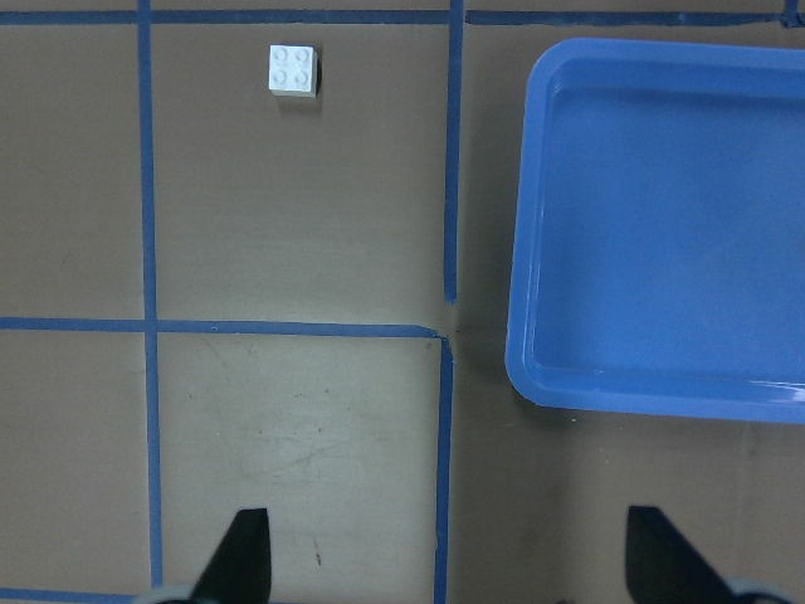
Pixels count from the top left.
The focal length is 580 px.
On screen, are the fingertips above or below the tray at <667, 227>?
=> below
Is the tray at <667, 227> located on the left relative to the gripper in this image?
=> no
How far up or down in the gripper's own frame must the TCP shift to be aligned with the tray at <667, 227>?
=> up by 3.3 inches
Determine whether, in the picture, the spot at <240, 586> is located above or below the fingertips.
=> below
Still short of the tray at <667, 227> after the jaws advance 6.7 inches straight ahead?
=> yes
